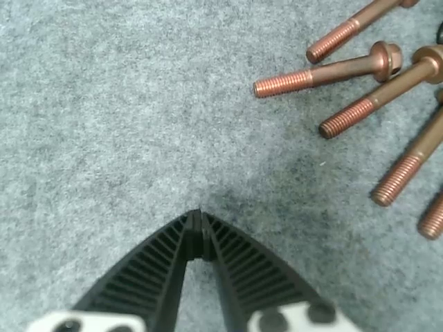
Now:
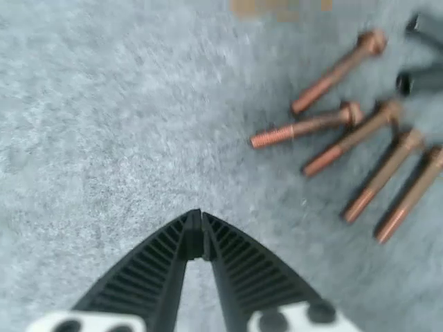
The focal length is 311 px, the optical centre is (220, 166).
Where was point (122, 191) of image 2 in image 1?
[77, 137]
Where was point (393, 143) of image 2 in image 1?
[439, 105]
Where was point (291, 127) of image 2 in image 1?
[309, 73]
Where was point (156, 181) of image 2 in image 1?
[124, 129]
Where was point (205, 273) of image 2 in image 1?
hidden
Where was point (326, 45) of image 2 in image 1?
out of view
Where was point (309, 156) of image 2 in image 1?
[329, 114]
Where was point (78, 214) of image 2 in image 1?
[13, 162]
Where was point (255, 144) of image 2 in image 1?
[259, 91]
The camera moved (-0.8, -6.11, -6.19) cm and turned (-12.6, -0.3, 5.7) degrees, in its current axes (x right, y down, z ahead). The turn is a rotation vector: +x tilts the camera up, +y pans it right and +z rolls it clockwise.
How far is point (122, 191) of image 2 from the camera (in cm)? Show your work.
In image 1: (77, 137)
Lens distortion: small
Corrected for the turn = (77, 137) rotated by (12.6, 0.3, -5.7) degrees = (67, 81)
Parallax in y = 81 - 191 = -110 px
Pixels from centre = 81 - 166 = -85 px
Depth = (focal length * move down - pixels from centre * move ahead) / parallax = (311 * (-6.11) - (-85) * (-6.19)) / (-110) = (-1900.21 - 526.15) / (-110) = -2426.36 / (-110) = 22.1 cm
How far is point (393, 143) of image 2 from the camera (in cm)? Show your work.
In image 1: (439, 105)
Lens distortion: small
Corrected for the turn = (439, 105) rotated by (12.6, 0.3, -5.7) degrees = (448, 5)
Parallax in y = 5 - 143 = -138 px
Pixels from centre = 5 - 166 = -161 px
Depth = (focal length * move down - pixels from centre * move ahead) / parallax = (311 * (-6.11) - (-161) * (-6.19)) / (-138) = (-1900.21 - 996.59) / (-138) = -2896.8 / (-138) = 21.0 cm
